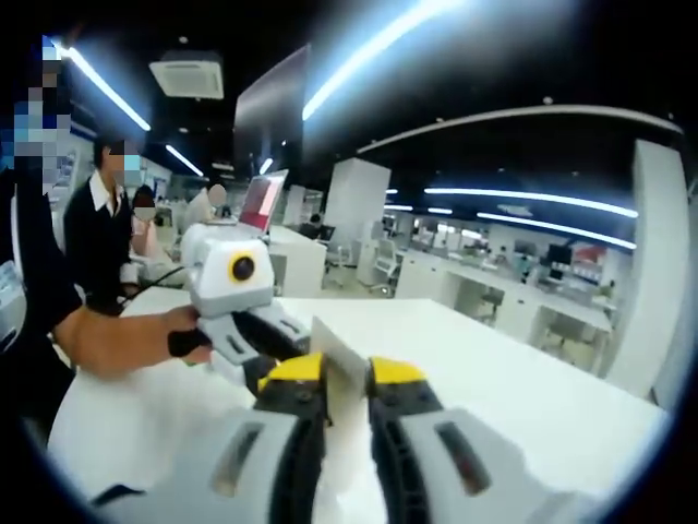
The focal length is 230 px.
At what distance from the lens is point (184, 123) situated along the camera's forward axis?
3.136 meters

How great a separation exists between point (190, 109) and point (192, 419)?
446.3 cm

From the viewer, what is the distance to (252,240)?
189 mm

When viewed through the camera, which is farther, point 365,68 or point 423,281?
point 423,281

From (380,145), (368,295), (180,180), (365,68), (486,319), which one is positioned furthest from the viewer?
(180,180)

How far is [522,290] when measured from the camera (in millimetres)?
1923

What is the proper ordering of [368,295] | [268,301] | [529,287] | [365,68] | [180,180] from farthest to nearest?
[180,180], [368,295], [529,287], [365,68], [268,301]

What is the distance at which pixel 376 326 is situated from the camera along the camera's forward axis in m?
0.655

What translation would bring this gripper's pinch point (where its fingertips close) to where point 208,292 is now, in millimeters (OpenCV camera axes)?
(-126, -28, 35)

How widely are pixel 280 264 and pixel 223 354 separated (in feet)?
6.944

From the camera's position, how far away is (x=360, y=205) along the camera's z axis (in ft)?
16.811

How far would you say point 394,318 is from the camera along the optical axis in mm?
745

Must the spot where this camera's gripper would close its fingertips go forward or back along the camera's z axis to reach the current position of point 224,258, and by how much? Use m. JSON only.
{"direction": "forward", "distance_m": 0.040}

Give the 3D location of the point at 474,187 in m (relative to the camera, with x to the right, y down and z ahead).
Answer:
(3.039, -1.717, 4.709)

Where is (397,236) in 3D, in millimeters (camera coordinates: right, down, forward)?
(1274, -581, 5830)

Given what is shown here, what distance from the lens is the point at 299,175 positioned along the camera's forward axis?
5.220 m

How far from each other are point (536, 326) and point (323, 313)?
2.090 meters

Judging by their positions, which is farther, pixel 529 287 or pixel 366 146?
pixel 366 146

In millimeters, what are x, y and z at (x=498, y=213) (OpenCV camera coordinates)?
(3913, -1177, 4942)

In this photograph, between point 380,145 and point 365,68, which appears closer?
point 365,68

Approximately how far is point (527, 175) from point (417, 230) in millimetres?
3129

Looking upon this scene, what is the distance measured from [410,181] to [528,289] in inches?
166.42

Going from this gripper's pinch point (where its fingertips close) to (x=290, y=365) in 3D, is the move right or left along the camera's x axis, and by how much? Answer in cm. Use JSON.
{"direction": "left", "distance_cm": 3.8}

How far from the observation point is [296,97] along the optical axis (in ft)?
1.946

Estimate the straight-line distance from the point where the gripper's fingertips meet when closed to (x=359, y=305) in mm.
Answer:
701

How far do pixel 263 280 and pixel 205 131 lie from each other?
5.333m

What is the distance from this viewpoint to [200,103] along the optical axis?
96.35 inches
